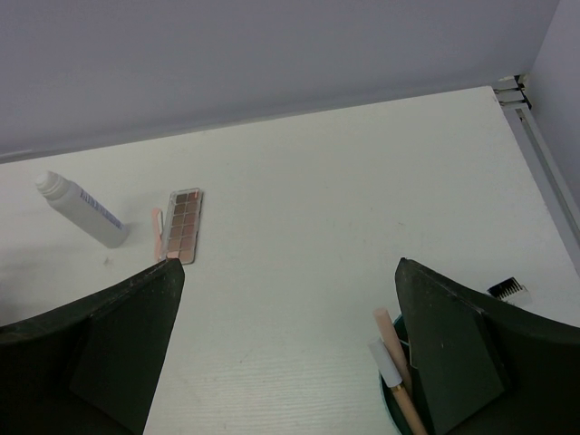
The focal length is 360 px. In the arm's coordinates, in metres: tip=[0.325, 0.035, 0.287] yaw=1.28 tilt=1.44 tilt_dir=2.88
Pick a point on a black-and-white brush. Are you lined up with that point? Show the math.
Black-and-white brush: pixel (510, 292)
Spot straight below the gripper: (346, 380)
Gap right in the image ≈ 0.150 m
Gap up in the image ≈ 0.047 m
Image right, in the arm's axes = (cos(yaw), sin(yaw)) = (cos(1.28), sin(1.28)) = (0.287, 0.958)
Image up, in the arm's axes = (-sin(yaw), cos(yaw)) = (-0.958, 0.287)
Move = gap right × image right + gap up × image up = 0.150 × (0.287, 0.958) + 0.047 × (-0.958, 0.287) = (-0.002, 0.157) m
New position = tip + move = (0.325, 0.035) + (-0.002, 0.157) = (0.323, 0.192) m
Length of the move = √((-0.002)² + 0.157²) = 0.157 m
Lined up (within 0.02 m)? 0.157 ≥ 0.02, so no
